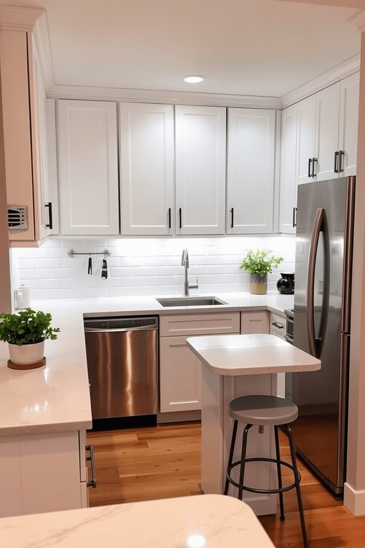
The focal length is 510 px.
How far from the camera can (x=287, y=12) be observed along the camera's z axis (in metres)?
2.48

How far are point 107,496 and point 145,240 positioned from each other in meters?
2.11

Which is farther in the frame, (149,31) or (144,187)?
(144,187)

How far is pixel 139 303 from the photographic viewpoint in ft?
13.0

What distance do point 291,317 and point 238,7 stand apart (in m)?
1.94

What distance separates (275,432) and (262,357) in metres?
0.51

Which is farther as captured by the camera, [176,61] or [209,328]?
[209,328]

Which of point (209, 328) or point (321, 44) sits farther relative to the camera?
point (209, 328)

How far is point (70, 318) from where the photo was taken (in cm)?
345

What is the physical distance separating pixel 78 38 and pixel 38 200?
98cm

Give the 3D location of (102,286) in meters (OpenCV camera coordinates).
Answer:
(-0.67, 0.11, 4.28)

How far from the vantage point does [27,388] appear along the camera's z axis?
1942 millimetres

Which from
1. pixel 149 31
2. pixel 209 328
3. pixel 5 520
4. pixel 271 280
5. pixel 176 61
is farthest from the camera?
pixel 271 280

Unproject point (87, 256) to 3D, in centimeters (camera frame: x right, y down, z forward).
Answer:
(-79, -15, 423)

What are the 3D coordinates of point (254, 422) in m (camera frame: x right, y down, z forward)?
(0.31, 0.65, 2.22)

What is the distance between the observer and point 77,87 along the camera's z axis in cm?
378

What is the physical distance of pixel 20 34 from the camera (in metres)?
2.41

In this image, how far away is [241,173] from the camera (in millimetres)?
4152

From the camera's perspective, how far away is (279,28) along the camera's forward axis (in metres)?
2.69

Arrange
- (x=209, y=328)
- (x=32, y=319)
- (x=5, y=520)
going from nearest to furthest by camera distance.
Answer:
1. (x=5, y=520)
2. (x=32, y=319)
3. (x=209, y=328)

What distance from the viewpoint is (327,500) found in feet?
9.21

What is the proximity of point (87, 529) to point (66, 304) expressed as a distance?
313 centimetres

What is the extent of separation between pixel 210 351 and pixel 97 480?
4.23 feet
